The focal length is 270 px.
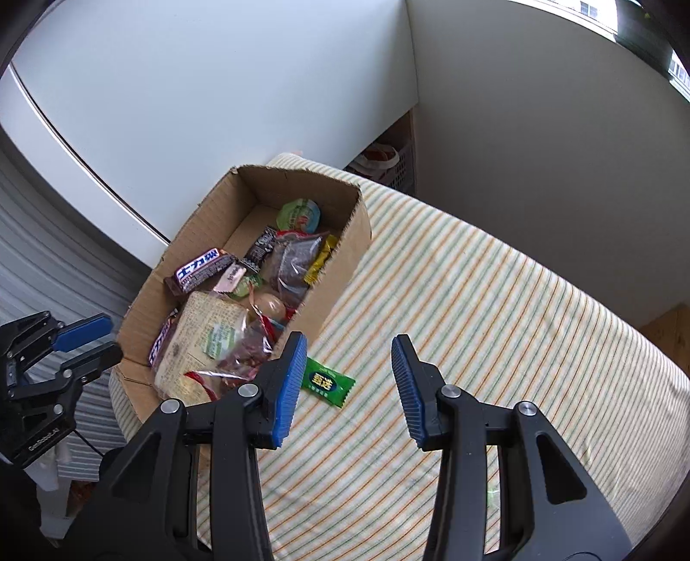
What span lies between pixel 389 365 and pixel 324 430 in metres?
0.071

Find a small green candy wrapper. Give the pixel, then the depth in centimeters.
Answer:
(328, 382), 18.9 centimeters

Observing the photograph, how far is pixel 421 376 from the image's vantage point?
8.4cm

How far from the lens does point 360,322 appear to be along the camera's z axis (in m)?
0.210

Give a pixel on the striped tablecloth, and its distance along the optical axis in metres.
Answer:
(475,302), 0.193 metres

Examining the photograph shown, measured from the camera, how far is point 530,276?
0.614 feet

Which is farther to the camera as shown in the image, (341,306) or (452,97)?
(452,97)

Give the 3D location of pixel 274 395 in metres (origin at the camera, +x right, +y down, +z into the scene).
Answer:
(-0.023, 0.039, 0.075)

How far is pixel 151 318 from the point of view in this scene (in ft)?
0.727

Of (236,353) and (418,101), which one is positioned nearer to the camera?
(236,353)

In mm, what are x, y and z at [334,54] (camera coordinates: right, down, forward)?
(-18, -345, 316)

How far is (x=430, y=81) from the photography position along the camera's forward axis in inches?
18.67

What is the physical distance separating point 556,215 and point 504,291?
531mm

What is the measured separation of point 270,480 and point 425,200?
2.835ft

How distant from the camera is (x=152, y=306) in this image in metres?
0.221

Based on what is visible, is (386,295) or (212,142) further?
(212,142)

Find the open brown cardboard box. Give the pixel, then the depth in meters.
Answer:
[345, 259], 0.198 meters

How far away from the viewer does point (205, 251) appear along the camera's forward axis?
25.5 cm

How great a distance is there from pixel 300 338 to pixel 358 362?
0.098m

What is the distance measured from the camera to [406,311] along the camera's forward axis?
0.204m
